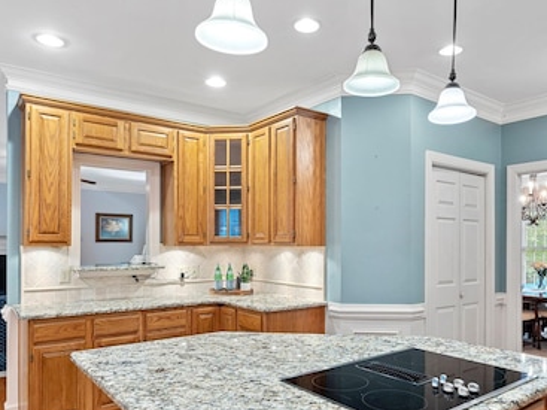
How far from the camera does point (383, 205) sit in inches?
142

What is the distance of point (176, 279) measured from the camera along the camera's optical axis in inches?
172

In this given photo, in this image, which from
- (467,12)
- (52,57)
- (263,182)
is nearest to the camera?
(467,12)

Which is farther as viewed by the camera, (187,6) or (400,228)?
(400,228)

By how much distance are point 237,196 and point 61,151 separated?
151 cm

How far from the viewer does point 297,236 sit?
148 inches

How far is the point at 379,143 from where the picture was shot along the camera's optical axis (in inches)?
144

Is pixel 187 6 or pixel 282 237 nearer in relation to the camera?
pixel 187 6

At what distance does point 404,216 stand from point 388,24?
4.77 feet

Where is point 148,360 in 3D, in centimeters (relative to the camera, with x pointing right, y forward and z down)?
(-50, 180, 63)

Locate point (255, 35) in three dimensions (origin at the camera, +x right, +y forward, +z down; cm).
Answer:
(-6, 159, -58)

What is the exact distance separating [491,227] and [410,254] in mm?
1159

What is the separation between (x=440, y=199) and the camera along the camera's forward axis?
381 cm

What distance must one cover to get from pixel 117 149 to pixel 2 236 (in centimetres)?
633

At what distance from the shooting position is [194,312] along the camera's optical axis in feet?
12.3

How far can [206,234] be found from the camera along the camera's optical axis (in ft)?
14.0

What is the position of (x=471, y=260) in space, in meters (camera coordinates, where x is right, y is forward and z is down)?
(1.84, 4.03, 0.52)

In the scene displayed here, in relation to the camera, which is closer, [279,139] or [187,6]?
[187,6]

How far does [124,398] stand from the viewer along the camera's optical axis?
54.2 inches

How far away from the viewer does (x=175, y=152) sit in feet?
13.7

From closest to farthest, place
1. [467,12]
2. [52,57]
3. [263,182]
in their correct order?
[467,12]
[52,57]
[263,182]

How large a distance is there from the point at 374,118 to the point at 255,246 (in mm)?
1731

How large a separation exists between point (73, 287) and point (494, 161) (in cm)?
401
